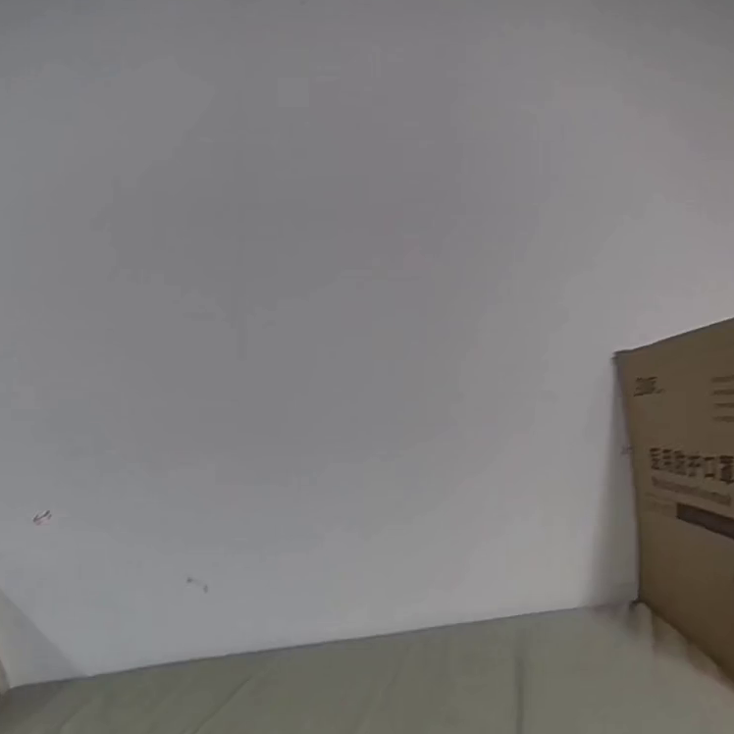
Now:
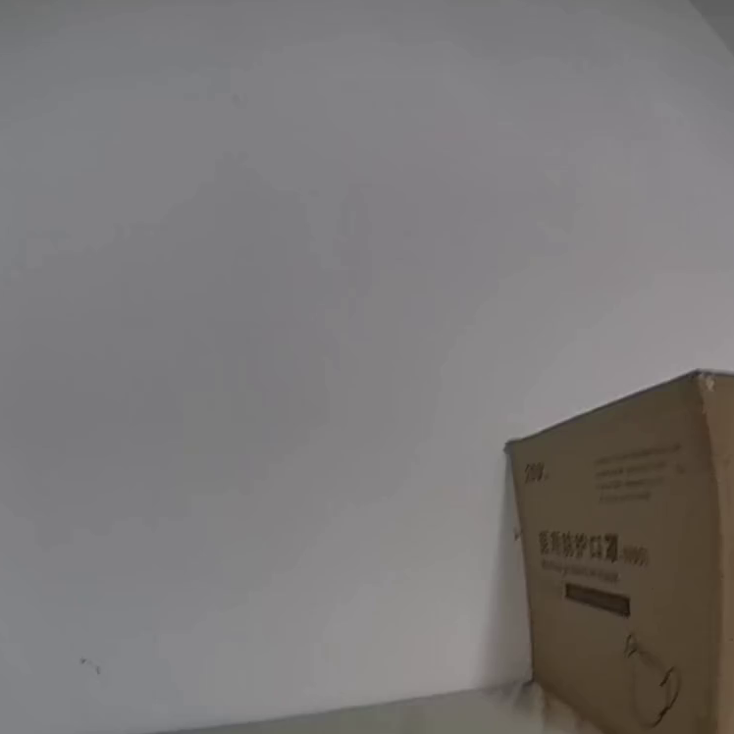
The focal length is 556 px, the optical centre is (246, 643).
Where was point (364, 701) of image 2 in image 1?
[472, 616]
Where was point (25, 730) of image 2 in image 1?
[131, 651]
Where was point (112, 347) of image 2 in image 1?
[200, 265]
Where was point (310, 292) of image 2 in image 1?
[402, 201]
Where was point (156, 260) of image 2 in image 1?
[237, 174]
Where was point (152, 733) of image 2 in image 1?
[260, 650]
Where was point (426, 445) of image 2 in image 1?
[531, 356]
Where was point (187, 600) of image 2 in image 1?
[293, 516]
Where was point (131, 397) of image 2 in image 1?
[224, 314]
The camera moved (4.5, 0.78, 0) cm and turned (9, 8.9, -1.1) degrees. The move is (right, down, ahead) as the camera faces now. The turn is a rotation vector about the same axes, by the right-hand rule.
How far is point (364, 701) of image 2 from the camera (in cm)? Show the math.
Match in image 1: (472, 616)
Lens distortion: too large to triangulate
Depth ~ 113.0 cm
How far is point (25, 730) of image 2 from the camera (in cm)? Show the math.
Match in image 1: (131, 651)
Lens distortion: too large to triangulate
Depth ~ 120.3 cm
